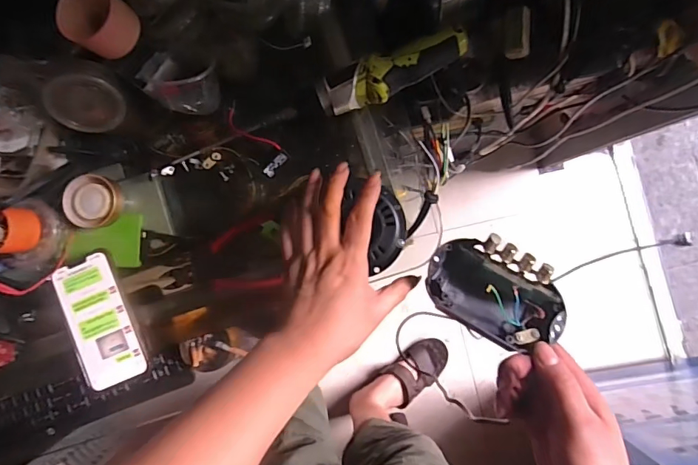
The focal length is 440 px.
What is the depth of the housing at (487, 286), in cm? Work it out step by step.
Edges: (434, 253), (564, 328)
Actual size parallel to the image plane ≈ 14.4 cm
Apparent size = √((564 − 434)² + (328 − 253)²) = 150 px
Distance = focal length × actual size ÷ apparent size = 440 × 14.4 ÷ 150 = 42.2 cm
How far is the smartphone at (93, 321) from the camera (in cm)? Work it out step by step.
Edges: (76, 264), (122, 383)
Actual size parallel to the image plane ≈ 15.1 cm
Apparent size = √((122 − 76)² + (383 − 264)²) = 128 px
Distance = focal length × actual size ÷ apparent size = 440 × 15.1 ÷ 128 = 51.9 cm
